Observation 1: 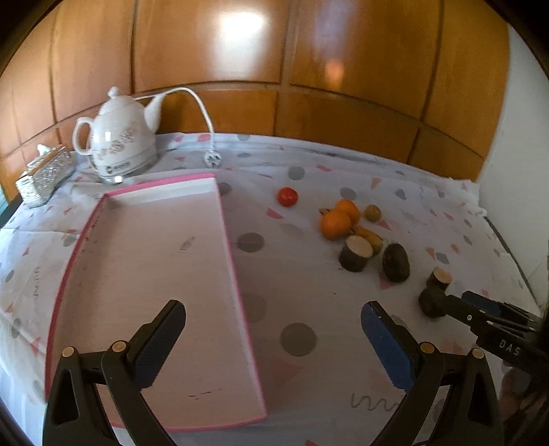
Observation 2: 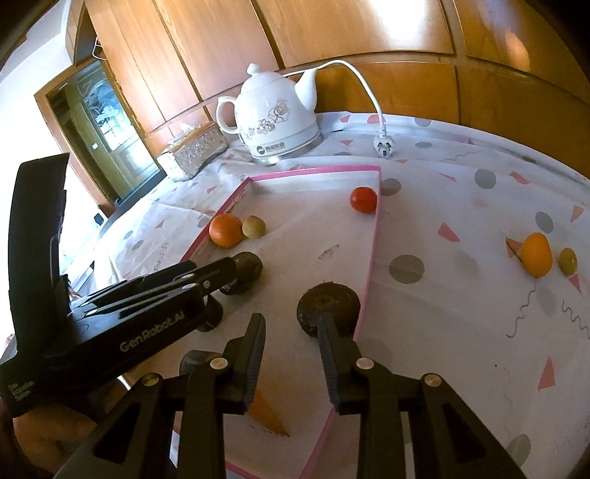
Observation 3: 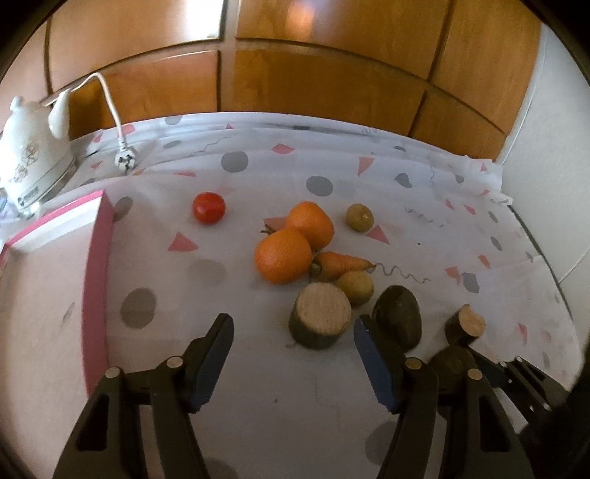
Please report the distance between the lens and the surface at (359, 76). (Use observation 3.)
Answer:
291 mm
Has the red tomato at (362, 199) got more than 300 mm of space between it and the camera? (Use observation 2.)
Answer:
no
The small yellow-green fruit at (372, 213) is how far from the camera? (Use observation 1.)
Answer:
298 mm
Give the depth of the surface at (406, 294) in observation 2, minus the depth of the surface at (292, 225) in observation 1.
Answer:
-112 mm
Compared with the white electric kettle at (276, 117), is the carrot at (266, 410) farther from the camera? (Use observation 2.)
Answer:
no
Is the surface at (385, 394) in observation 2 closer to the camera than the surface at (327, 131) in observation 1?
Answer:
yes
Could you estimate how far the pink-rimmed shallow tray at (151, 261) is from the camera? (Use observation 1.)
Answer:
199 mm
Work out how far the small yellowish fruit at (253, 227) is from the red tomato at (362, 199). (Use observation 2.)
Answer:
114 mm
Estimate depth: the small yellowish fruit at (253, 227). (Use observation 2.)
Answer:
239 mm
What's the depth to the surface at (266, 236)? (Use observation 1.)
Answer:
247 mm
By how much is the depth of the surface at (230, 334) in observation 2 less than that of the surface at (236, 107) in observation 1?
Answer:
237 mm
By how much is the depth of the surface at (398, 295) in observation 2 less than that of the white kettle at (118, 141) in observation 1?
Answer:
119 mm
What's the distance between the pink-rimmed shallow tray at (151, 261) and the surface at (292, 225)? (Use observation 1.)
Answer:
176 mm
